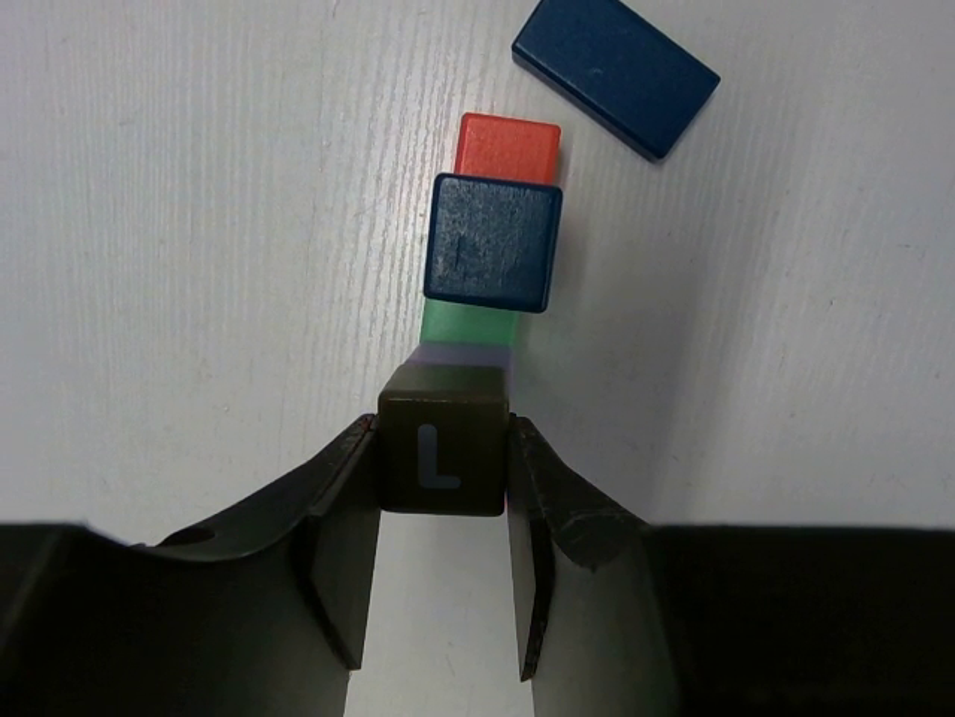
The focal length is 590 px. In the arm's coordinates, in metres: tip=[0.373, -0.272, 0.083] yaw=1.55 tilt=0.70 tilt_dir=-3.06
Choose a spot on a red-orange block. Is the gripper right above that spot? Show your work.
Red-orange block: pixel (499, 148)
Spot straight below the gripper: (445, 430)
Offset right in the image ≈ 0.011 m
Offset up in the image ≈ 0.074 m
Image right, in the arm's axes = (cos(yaw), sin(yaw)) = (cos(1.55), sin(1.55)) = (0.021, 1.000)
Image up, in the arm's axes = (-sin(yaw), cos(yaw)) = (-1.000, 0.021)
Move = offset right × image right + offset up × image up = 0.011 × (0.021, 1.000) + 0.074 × (-1.000, 0.021) = (-0.074, 0.013) m
New position = tip + move = (0.373, -0.272) + (-0.074, 0.013) = (0.299, -0.259) m
Distance to move = √((-0.074)² + 0.013²) = 0.075 m
Lined up (within 0.02 m)? 0.075 ≥ 0.02, so no
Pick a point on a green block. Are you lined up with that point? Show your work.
Green block: pixel (449, 321)
Spot straight below the gripper: (445, 430)
Offset right in the image ≈ -0.003 m
Offset up in the image ≈ 0.023 m
Image right, in the arm's axes = (cos(yaw), sin(yaw)) = (cos(1.55), sin(1.55)) = (0.021, 1.000)
Image up, in the arm's axes = (-sin(yaw), cos(yaw)) = (-1.000, 0.021)
Move = offset right × image right + offset up × image up = -0.003 × (0.021, 1.000) + 0.023 × (-1.000, 0.021) = (-0.023, -0.003) m
New position = tip + move = (0.373, -0.272) + (-0.023, -0.003) = (0.350, -0.275) m
Distance to move = √((-0.023)² + (-0.003)²) = 0.023 m
Lined up (within 0.02 m)? 0.023 ≥ 0.02, so no
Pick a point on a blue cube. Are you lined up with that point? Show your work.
Blue cube: pixel (493, 235)
Spot straight below the gripper: (445, 430)
Offset right in the image ≈ 0.011 m
Offset up in the image ≈ 0.048 m
Image right, in the arm's axes = (cos(yaw), sin(yaw)) = (cos(1.55), sin(1.55)) = (0.021, 1.000)
Image up, in the arm's axes = (-sin(yaw), cos(yaw)) = (-1.000, 0.021)
Move = offset right × image right + offset up × image up = 0.011 × (0.021, 1.000) + 0.048 × (-1.000, 0.021) = (-0.048, 0.012) m
New position = tip + move = (0.373, -0.272) + (-0.048, 0.012) = (0.325, -0.260) m
Distance to move = √((-0.048)² + 0.012²) = 0.049 m
Lined up (within 0.02 m)? 0.049 ≥ 0.02, so no
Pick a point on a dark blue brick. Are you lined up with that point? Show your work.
Dark blue brick: pixel (594, 51)
Spot straight below the gripper: (445, 430)
Offset right in the image ≈ 0.040 m
Offset up in the image ≈ 0.106 m
Image right, in the arm's axes = (cos(yaw), sin(yaw)) = (cos(1.55), sin(1.55)) = (0.021, 1.000)
Image up, in the arm's axes = (-sin(yaw), cos(yaw)) = (-1.000, 0.021)
Move = offset right × image right + offset up × image up = 0.040 × (0.021, 1.000) + 0.106 × (-1.000, 0.021) = (-0.105, 0.042) m
New position = tip + move = (0.373, -0.272) + (-0.105, 0.042) = (0.268, -0.230) m
Distance to move = √((-0.105)² + 0.042²) = 0.113 m
Lined up (within 0.02 m)? 0.113 ≥ 0.02, so no
